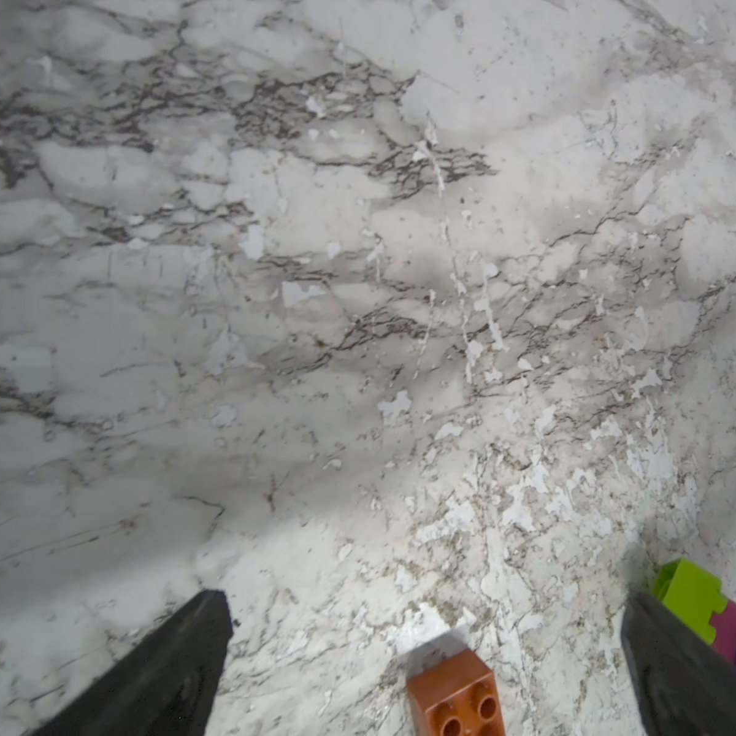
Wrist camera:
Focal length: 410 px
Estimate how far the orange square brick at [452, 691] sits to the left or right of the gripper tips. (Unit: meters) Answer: It comes to 0.013 m right.
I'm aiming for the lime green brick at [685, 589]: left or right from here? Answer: Right, I think.
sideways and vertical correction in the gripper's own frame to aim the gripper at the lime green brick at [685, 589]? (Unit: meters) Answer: You'd move 0.128 m right and 0.088 m down.
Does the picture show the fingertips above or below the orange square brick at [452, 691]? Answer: The fingertips appear above the orange square brick at [452, 691] in the picture.
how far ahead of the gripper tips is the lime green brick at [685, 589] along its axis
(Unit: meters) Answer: Still 0.071 m.
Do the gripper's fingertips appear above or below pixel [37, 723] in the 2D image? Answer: The gripper's fingertips appear above pixel [37, 723] in the 2D image.
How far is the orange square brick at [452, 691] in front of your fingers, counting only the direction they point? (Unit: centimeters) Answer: About 2.9 cm.
